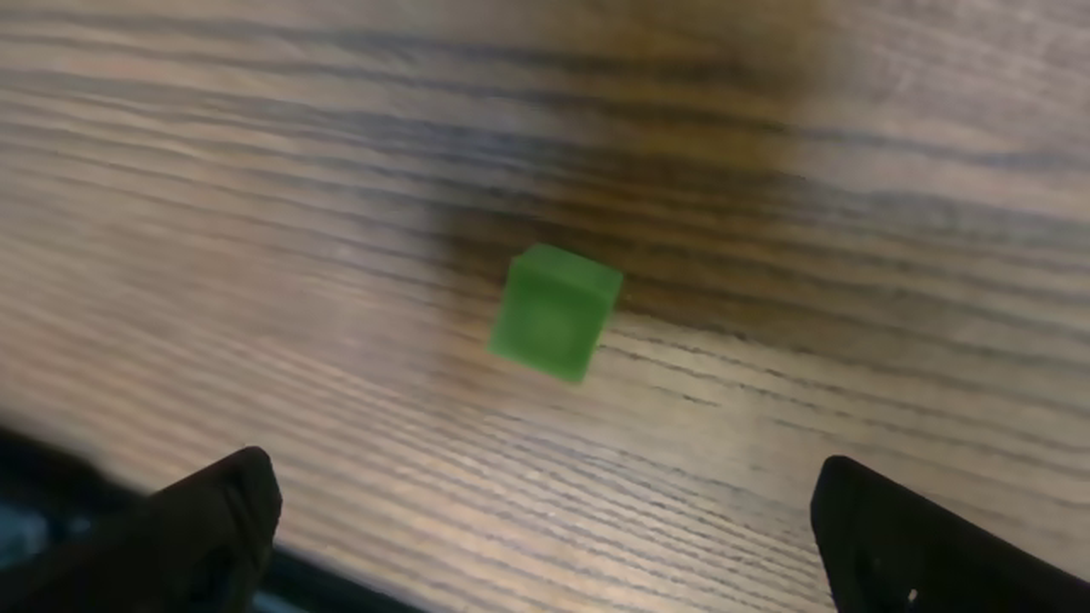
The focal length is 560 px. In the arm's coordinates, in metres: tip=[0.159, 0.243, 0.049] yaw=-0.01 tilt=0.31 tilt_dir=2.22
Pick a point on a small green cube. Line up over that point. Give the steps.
Small green cube: pixel (557, 314)
Spot straight below the gripper: (590, 359)
Offset right in the image: about -0.005 m
Offset up in the image: about 0.021 m
Image right, in the arm's axes = (cos(yaw), sin(yaw)) = (cos(-0.01), sin(-0.01)) = (1.000, -0.010)
Image up, in the arm's axes = (-sin(yaw), cos(yaw)) = (0.010, 1.000)
Move = offset right * image right + offset up * image up = -0.005 * (1.000, -0.010) + 0.021 * (0.010, 1.000) = (-0.005, 0.021) m
Target = tip + move = (0.159, 0.243) + (-0.005, 0.021) = (0.154, 0.264) m
Distance to move = sqrt((-0.005)^2 + 0.021^2) = 0.022 m
Lined up before moving (within 0.02 m)? 0.022 >= 0.02, so no
